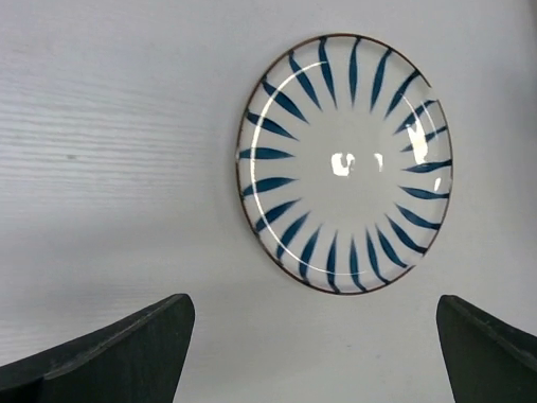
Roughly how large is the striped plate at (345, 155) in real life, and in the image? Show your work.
Real size ≈ 20.4 cm
Edges: (344, 35), (344, 293)
Size in the image = 293 − 35 = 258 px
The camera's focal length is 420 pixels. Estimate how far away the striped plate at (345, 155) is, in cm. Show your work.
Distance = focal length × real size / size in the image = 420 × 20.4 / 258 = 33.2 cm
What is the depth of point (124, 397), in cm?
10.0
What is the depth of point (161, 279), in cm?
27.7
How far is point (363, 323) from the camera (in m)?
0.365
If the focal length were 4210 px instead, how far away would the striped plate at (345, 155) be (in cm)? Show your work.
Distance = focal length × real size / size in the image = 4210 × 20.4 / 258 = 332.9 cm
